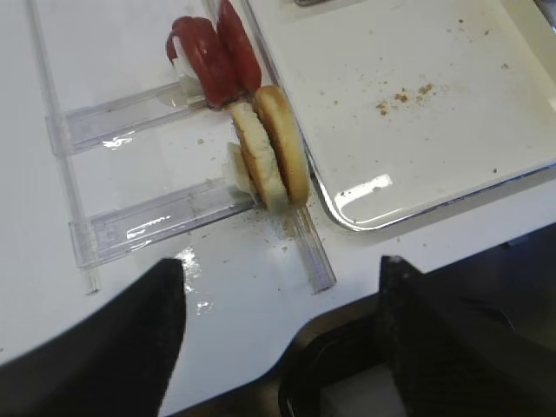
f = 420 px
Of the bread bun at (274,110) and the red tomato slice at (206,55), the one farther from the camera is the red tomato slice.
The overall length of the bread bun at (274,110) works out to 3.3 inches.
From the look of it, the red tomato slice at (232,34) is 13.5 inches from the camera.
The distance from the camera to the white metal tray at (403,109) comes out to 15.0 inches.
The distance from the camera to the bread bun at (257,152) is 10.8 inches.
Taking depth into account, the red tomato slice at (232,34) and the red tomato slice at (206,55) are 1.1 inches apart.
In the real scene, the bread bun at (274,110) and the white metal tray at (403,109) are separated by 6.1 inches, point to point.
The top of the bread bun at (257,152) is 3.6 inches above the work surface.
